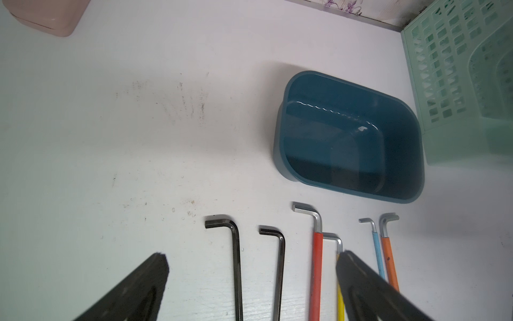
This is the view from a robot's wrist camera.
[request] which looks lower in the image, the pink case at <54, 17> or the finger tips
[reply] the finger tips
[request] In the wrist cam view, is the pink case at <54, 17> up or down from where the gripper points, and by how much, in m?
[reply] 0.139 metres up
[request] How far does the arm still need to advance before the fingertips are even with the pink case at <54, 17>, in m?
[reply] 0.241 metres
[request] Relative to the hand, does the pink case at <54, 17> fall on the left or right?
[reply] left
